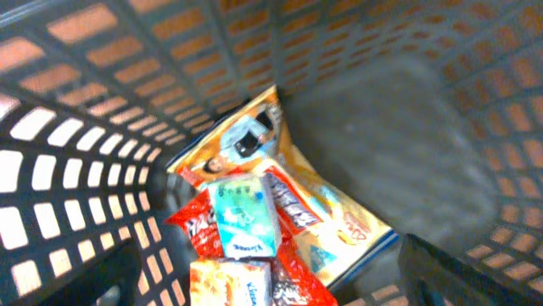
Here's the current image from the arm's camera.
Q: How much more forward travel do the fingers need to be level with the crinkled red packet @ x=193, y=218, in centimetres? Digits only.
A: 16.2
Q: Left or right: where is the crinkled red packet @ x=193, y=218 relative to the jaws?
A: left
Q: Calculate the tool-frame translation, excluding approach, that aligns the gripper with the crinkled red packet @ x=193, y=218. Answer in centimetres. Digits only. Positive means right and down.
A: [-8.4, 11.9]
